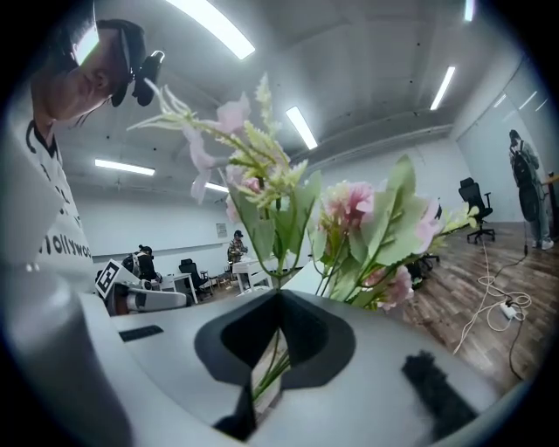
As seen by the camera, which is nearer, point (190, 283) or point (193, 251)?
point (190, 283)

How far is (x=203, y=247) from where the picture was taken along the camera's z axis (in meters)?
4.05

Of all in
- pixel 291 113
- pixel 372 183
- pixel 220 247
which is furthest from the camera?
pixel 220 247

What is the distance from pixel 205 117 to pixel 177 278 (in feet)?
10.94

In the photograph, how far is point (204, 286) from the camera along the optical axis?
139.35 inches

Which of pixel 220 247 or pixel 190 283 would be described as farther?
pixel 220 247

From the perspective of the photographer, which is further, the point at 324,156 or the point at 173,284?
the point at 324,156

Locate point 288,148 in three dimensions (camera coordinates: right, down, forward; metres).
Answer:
(0.223, -2.248, 3.623)

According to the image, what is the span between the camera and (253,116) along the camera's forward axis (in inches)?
91.38

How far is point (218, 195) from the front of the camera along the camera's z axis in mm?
4623

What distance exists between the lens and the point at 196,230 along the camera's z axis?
156.22 inches

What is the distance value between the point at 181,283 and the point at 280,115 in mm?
4709

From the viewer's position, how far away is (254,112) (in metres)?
2.21

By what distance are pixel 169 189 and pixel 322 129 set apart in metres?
4.92

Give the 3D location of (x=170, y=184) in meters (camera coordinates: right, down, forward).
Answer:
(-3.277, -1.173, 3.162)

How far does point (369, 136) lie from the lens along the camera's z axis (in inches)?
121.82

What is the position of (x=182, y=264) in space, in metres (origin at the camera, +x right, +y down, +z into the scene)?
(-2.855, 1.155, 3.199)

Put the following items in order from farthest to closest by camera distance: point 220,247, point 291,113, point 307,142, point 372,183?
point 220,247 → point 372,183 → point 307,142 → point 291,113

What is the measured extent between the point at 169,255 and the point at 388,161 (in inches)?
268.23

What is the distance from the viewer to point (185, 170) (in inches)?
117.20

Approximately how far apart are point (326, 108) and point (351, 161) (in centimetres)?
171.4

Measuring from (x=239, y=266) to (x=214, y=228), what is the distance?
243.8 cm

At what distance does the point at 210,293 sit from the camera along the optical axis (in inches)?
123.36
